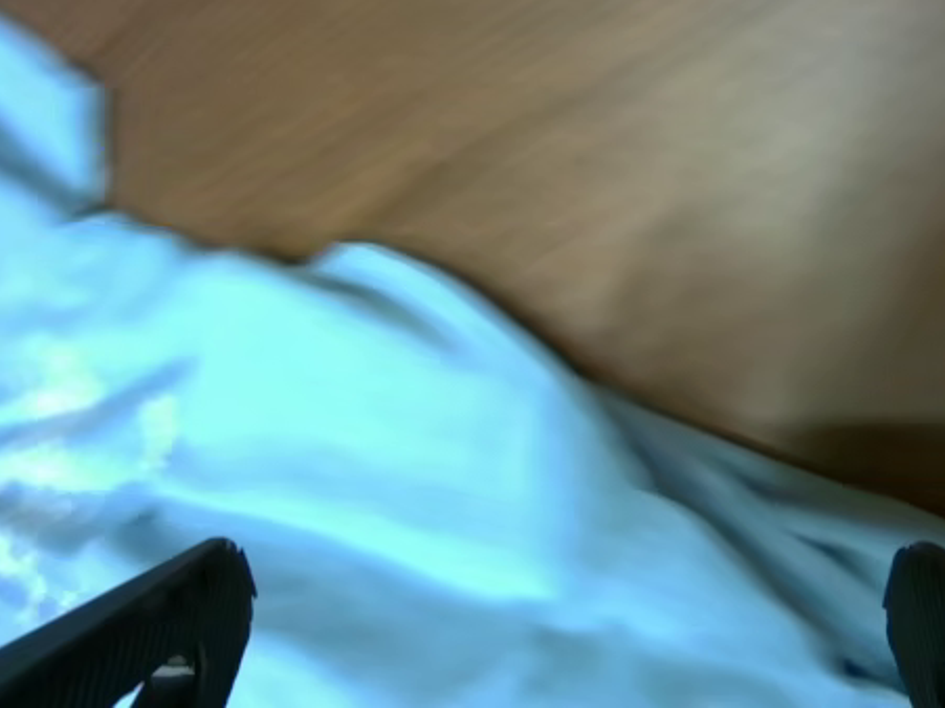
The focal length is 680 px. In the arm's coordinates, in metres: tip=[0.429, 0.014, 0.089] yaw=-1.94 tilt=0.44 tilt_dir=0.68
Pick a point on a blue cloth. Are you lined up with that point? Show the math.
Blue cloth: pixel (524, 549)
Spot straight below the gripper: (705, 387)
Offset right in the image ≈ -0.054 m
Offset up in the image ≈ -0.060 m
Image right, in the arm's axes = (cos(yaw), sin(yaw)) = (cos(-1.94), sin(-1.94)) = (-0.361, -0.933)
Image up, in the arm's axes = (-sin(yaw), cos(yaw)) = (0.933, -0.361)
Move = offset right × image right + offset up × image up = -0.054 × (-0.361, -0.933) + (-0.060) × (0.933, -0.361) = (-0.036, 0.072) m
New position = tip + move = (0.429, 0.014) + (-0.036, 0.072) = (0.393, 0.086) m
Length of the move = √((-0.036)² + 0.072²) = 0.080 m
Lined up (within 0.02 m)? 0.080 ≥ 0.02, so no
